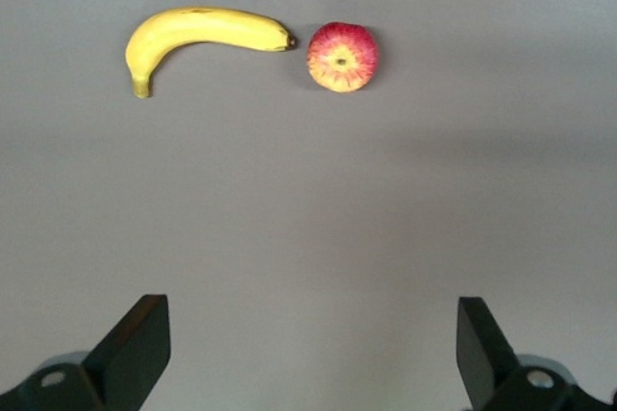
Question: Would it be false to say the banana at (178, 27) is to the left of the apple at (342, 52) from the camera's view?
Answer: no

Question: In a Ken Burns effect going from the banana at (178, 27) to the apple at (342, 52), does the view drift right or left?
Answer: right

